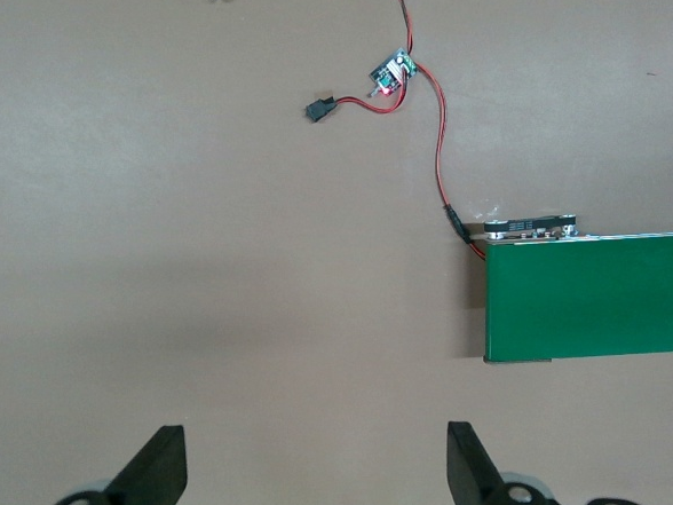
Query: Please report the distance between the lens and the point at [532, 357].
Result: Approx. 543mm.
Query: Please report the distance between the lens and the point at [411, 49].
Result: Approx. 553mm.
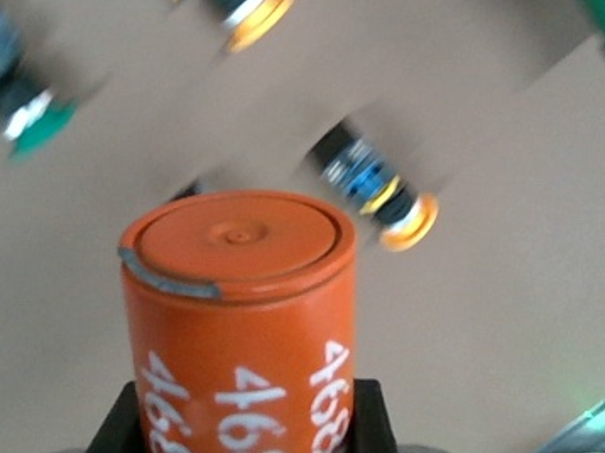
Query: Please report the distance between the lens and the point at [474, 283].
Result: Approx. 465mm.
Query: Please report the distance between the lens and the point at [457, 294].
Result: Approx. 466mm.
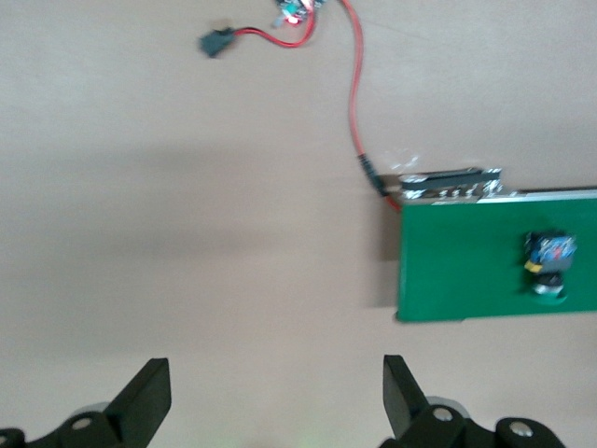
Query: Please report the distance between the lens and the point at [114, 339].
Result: Approx. 519mm.
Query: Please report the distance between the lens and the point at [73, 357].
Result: Approx. 528mm.
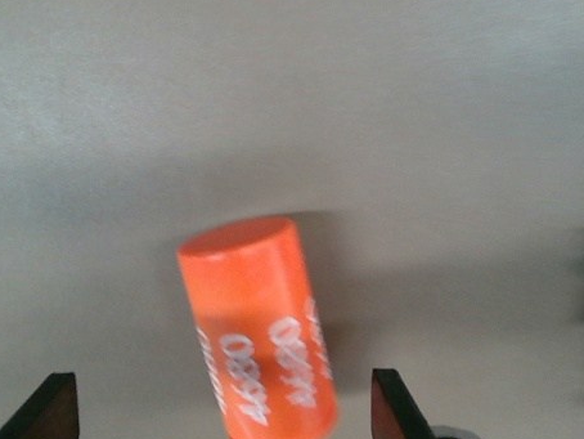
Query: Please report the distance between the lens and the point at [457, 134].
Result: Approx. 195mm.
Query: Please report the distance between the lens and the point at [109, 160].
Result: Approx. 209mm.
